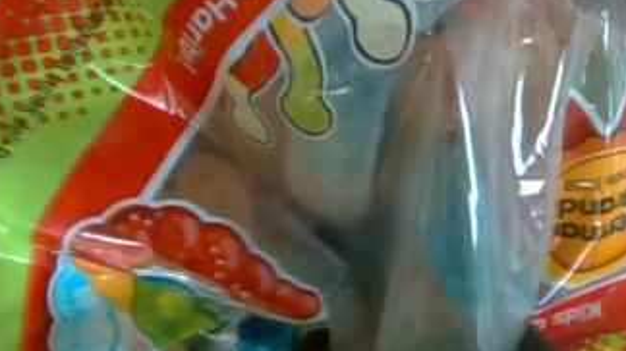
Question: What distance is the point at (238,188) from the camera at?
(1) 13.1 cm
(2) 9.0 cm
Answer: 2

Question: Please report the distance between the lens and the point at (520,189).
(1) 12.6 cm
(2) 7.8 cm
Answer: 2

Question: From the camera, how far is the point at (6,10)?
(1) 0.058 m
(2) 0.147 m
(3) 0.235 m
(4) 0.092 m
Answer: 4

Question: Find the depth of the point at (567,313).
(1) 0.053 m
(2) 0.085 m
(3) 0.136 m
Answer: 2

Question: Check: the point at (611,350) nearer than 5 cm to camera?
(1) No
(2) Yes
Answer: 1

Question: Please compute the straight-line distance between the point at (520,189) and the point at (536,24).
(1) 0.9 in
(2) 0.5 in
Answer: 1

